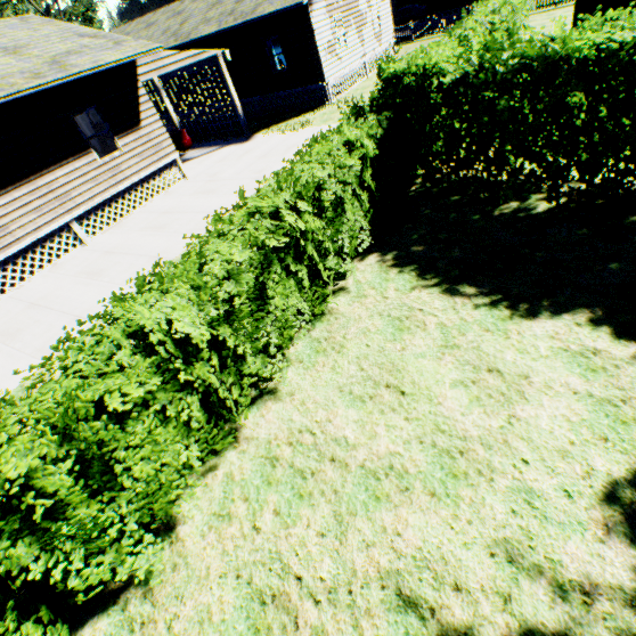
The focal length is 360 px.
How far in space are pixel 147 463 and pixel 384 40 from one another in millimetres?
28064

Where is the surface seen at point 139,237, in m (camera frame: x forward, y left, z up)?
(12.11, 5.80, 2.65)

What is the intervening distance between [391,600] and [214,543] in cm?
203

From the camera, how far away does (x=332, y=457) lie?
4619mm

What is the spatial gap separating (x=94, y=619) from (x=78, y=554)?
120 cm

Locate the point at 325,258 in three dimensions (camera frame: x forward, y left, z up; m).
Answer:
(6.38, -0.14, 1.06)

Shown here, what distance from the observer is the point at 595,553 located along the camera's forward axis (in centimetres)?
322

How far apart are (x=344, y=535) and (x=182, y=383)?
2422 mm

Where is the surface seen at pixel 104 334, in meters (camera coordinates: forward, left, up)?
(4.18, 2.36, -0.17)

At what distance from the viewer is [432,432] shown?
175 inches

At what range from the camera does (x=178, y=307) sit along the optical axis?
4063 millimetres

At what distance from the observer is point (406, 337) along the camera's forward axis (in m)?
5.67

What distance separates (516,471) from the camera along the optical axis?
387cm

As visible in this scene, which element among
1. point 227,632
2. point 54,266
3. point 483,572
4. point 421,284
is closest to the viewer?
point 483,572

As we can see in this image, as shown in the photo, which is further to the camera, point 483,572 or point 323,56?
point 323,56

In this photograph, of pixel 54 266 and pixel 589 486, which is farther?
pixel 54 266

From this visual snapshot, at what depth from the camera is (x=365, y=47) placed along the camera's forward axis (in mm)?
21037

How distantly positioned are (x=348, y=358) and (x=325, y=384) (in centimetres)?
56

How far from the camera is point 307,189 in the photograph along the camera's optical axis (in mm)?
5530

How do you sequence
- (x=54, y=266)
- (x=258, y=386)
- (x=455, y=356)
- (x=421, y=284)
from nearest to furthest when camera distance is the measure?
1. (x=455, y=356)
2. (x=258, y=386)
3. (x=421, y=284)
4. (x=54, y=266)

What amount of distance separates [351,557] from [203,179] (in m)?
14.8

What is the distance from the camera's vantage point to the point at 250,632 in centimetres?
363

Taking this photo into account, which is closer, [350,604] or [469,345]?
[350,604]
